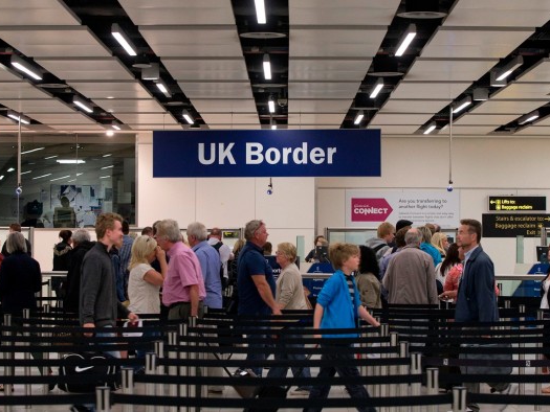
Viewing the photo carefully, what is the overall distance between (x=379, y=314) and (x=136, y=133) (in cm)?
1547

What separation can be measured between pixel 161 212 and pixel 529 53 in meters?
11.9

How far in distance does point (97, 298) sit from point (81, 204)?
17441 mm

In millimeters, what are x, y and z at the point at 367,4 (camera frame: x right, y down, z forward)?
(947, -2072, 10898)

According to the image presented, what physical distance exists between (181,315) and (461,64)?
6484mm

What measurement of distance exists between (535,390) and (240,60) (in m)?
6.50

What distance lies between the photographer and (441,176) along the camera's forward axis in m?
25.5

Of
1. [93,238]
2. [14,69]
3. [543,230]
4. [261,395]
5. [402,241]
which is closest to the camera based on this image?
[261,395]

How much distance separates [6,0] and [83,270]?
429 centimetres

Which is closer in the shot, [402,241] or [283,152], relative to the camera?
[402,241]

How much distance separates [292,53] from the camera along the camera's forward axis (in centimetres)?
1350

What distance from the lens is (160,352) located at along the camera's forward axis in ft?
19.7

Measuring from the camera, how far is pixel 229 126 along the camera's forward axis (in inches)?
854

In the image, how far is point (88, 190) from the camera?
24.6 meters

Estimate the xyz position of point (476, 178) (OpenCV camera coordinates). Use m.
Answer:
(4.85, -0.67, 25.61)

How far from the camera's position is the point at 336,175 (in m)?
15.7

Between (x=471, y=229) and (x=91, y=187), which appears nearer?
(x=471, y=229)

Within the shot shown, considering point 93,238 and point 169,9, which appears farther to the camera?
point 93,238

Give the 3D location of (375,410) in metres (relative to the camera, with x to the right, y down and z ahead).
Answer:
(0.63, 1.29, 6.69)

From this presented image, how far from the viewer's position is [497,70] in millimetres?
15424

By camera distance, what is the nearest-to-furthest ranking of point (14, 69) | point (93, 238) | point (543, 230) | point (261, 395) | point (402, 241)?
1. point (261, 395)
2. point (402, 241)
3. point (14, 69)
4. point (543, 230)
5. point (93, 238)

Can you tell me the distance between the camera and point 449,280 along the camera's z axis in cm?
1104

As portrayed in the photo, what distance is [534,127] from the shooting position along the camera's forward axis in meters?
23.0
